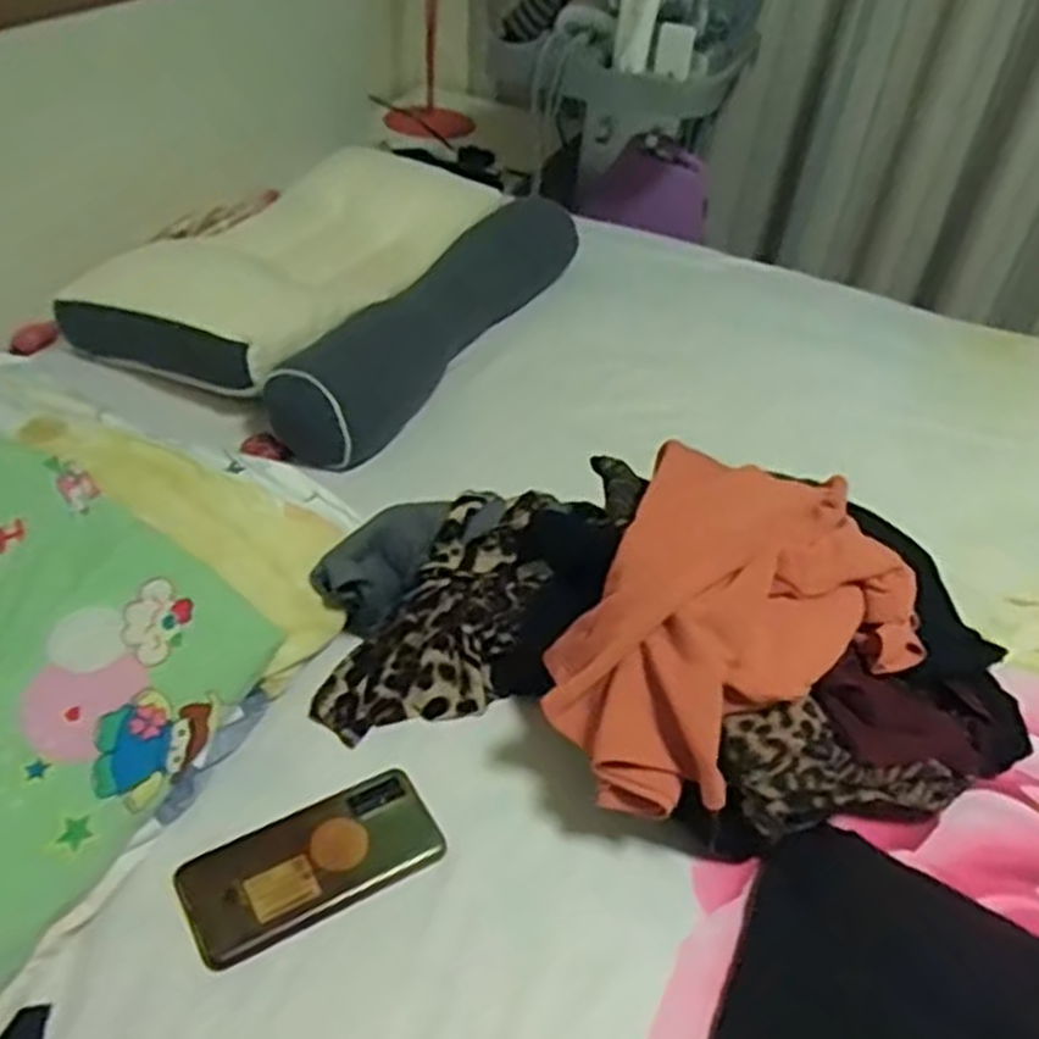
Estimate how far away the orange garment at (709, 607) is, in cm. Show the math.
Opposite edges: (542, 713), (846, 487)
Real size across the line of sight ≈ 26.7 cm
Size in the image = √((846 - 542)² + (713 - 487)²) = 379 px
Focal length ≈ 960 px
Distance from the camera = focal length · real size / size in the image = 960 · 26.7 / 379 = 67.6 cm
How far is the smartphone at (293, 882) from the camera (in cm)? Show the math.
Opposite edges: (189, 927), (428, 809)
Real size across the line of sight ≈ 17.3 cm
Size in the image = √((428 - 189)² + (927 - 809)²) = 267 px
Distance from the camera = focal length · real size / size in the image = 960 · 17.3 / 267 = 62.2 cm
